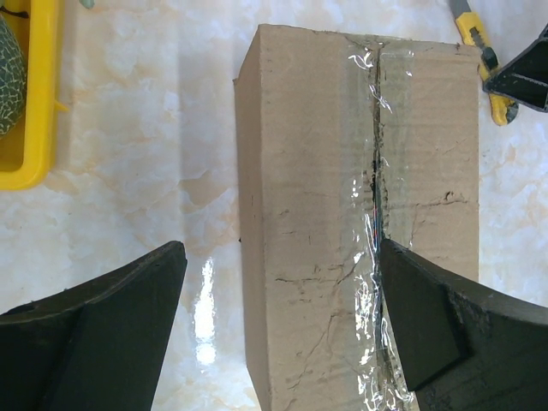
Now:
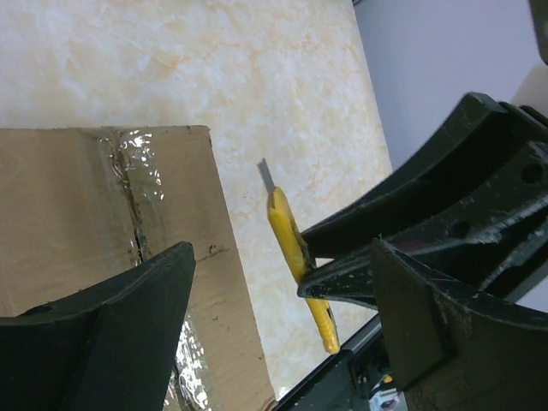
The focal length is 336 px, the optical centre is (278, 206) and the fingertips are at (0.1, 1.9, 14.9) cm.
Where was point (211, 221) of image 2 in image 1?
[456, 163]
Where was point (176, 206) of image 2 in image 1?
[421, 137]
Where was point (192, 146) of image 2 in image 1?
[456, 70]
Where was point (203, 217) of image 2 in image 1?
[447, 157]
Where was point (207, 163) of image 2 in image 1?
[468, 94]
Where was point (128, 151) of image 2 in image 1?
[386, 65]
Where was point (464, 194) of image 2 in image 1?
out of view
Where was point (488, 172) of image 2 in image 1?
out of view
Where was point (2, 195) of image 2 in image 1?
[273, 89]
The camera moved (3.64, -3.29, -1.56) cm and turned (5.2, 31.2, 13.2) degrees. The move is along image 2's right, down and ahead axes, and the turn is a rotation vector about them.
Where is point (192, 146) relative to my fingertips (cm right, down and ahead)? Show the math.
Match in image 1: (456, 70)
Lens distortion: small
With the camera's turn undone = (456, 70) rotated by (-5.2, -31.2, -13.2) degrees = (231, 103)
Parallax in y = 103 - 146 = -43 px
Pixels from centre = 103 - 206 = -103 px
Depth = (focal length × move down - pixels from centre × move ahead) / parallax = (336 × (-3.29) - (-103) × (-1.56)) / (-43) = (-1105.44 - 160.68) / (-43) = -1266.12 / (-43) = 29.4 cm
Right of the camera = (x - centre x) × depth / focal length = (192 - 278) × 29.4 / 336 = -7.5 cm
Down from the camera = (y - centre y) × depth / focal length = (146 - 206) × 29.4 / 336 = -5.2 cm
From the fingertips = (right, down, depth) - fingertips = (-7.5, -5.2, 29.4) - (0.1, 1.9, 14.9) = (-7.6, -7.1, 14.5) cm
Between the fingers? no
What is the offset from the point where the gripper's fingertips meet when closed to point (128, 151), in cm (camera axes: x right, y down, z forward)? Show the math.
Match in image 1: (386, 65)
Lens distortion: small
With the camera's turn undone = (386, 65) rotated by (-5.2, -31.2, -13.2) degrees = (168, 101)
Parallax in y = 101 - 151 = -50 px
Pixels from centre = 101 - 206 = -105 px
Depth = (focal length × move down - pixels from centre × move ahead) / parallax = (336 × (-3.29) - (-105) × (-1.56)) / (-50) = (-1105.44 - 163.8) / (-50) = -1269.24 / (-50) = 25.4 cm
Right of the camera ≈ -11.5 cm
Down from the camera ≈ -4.1 cm
From the fingertips = (right, down, depth) - fingertips = (-11.5, -4.1, 25.4) - (0.1, 1.9, 14.9) = (-11.6, -6.0, 10.5) cm
Between the fingers? no
